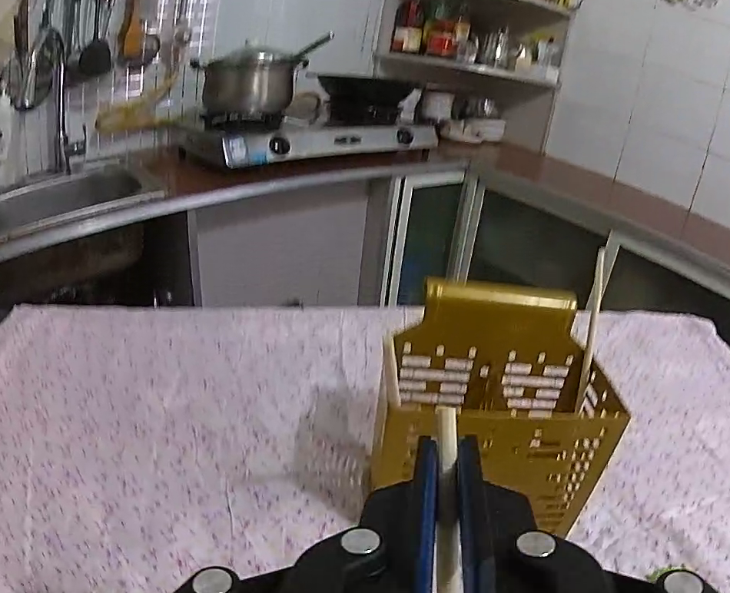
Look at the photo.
(1) Find the real distance, not the image one, between the surface at (210, 130) and the surface at (141, 279).
Solution: ~46.2 cm.
(2) How far apart, point to point, are the surface at (688, 253) and the surface at (401, 82)?
Solution: ~94.6 cm.
(3) So how far away from us is the surface at (515, 508) in this picture?
Solution: ~8.4 cm.
